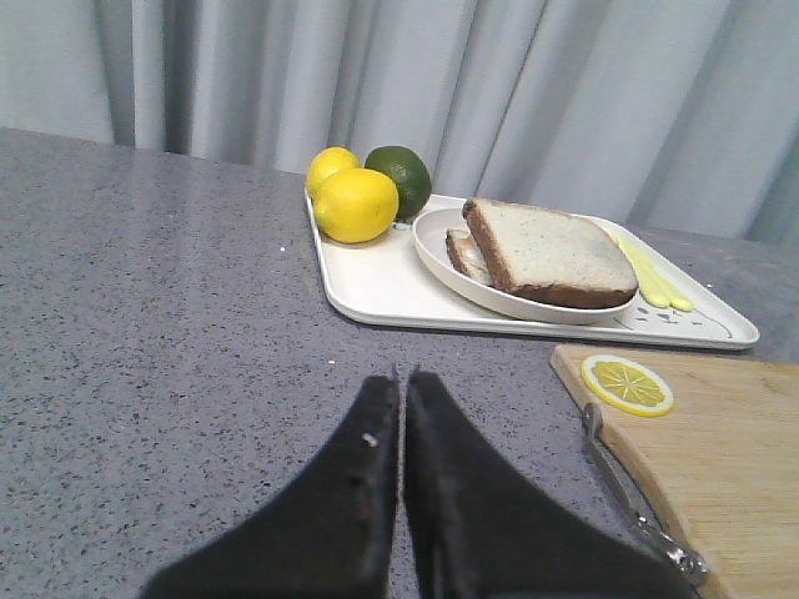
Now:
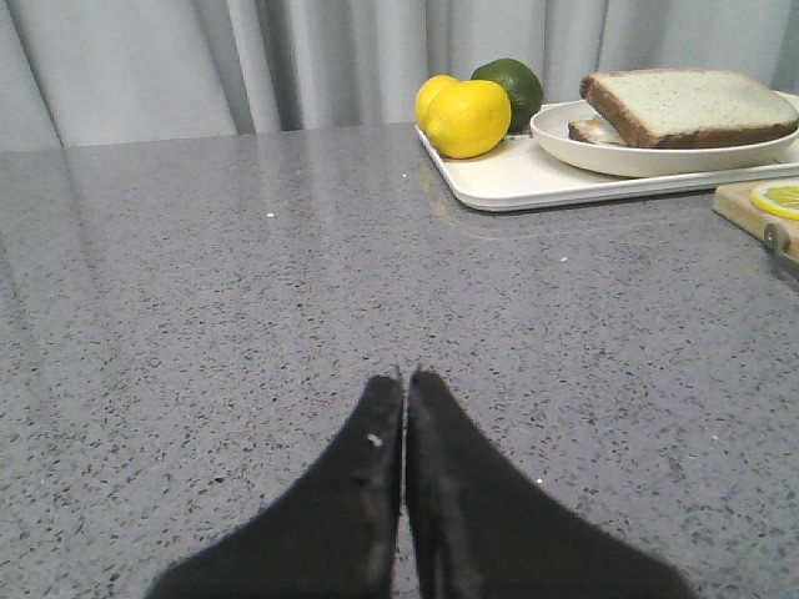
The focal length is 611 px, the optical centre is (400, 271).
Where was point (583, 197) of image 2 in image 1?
[442, 326]
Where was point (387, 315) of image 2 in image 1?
[227, 446]
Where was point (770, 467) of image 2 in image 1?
out of view
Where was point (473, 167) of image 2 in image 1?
[352, 258]
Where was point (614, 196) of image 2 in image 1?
[470, 329]
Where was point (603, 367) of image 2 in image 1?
hidden
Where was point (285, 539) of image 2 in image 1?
on the gripper
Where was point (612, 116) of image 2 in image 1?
[484, 247]
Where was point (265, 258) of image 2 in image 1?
[111, 338]
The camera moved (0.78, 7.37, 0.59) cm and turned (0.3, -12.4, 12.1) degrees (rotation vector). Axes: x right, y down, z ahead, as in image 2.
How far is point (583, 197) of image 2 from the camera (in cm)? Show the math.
Match in image 1: (442, 326)
Lens distortion: small
Without the rotation = (442, 326) rotated by (-0.3, 12.4, -12.1) degrees = (590, 307)
Parallax in y = 307 - 197 = 110 px
Pixels from centre = 307 - 271 = 36 px
Depth = (focal length · move down - pixels from centre · move ahead) / parallax = (611 · 7.37 - 36 · 0.59) / 110 = (4503.07 - 21.24) / 110 = 4481.83 / 110 = 40.7 cm
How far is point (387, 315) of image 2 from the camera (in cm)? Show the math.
Match in image 1: (227, 446)
Lens distortion: small
Without the rotation = (227, 446) rotated by (-0.3, 12.4, -12.1) degrees = (402, 462)
Parallax in y = 462 - 315 = 147 px
Pixels from centre = 462 - 271 = 191 px
Depth = (focal length · move down - pixels from centre · move ahead) / parallax = (611 · 7.37 - 191 · 0.59) / 147 = (4503.07 - 112.69) / 147 = 4390.38 / 147 = 29.9 cm
